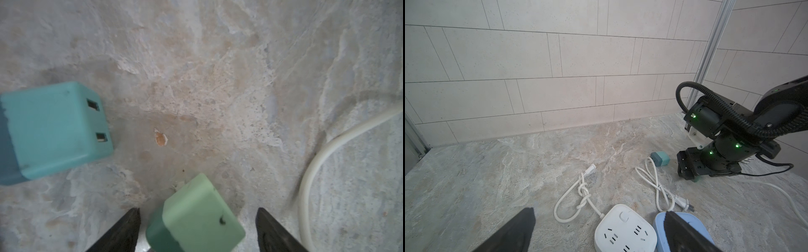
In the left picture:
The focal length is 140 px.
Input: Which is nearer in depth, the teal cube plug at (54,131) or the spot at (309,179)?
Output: the teal cube plug at (54,131)
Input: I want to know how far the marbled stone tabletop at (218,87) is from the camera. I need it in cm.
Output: 10.5 centimetres
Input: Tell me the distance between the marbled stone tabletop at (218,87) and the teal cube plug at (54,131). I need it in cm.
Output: 9.8 centimetres
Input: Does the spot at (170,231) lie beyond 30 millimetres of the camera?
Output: yes
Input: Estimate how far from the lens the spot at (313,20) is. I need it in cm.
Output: 11.4 centimetres
